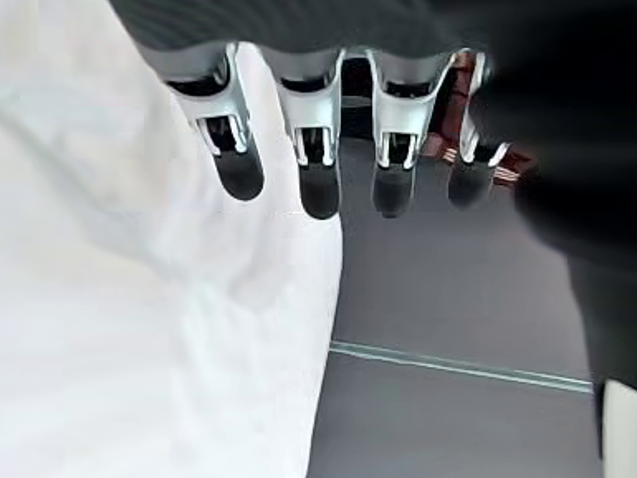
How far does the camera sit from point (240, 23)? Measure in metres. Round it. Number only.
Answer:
0.09
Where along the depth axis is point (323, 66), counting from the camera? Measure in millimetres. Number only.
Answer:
137
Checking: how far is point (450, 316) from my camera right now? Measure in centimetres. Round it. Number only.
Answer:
136
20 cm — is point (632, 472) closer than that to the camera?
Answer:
yep
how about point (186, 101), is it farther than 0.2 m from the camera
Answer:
nope
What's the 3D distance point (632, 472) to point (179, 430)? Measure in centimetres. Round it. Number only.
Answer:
46
